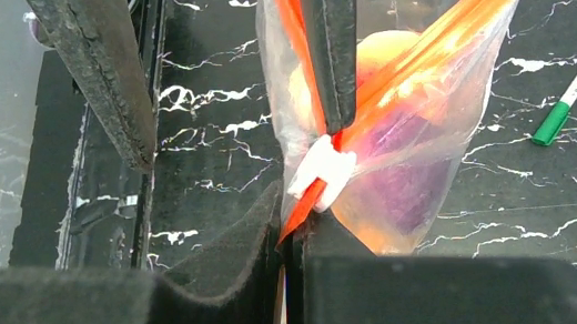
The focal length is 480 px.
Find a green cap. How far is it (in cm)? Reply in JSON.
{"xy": [555, 120], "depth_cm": 39.1}
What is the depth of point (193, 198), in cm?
42.5
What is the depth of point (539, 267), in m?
0.034
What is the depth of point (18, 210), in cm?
44.7
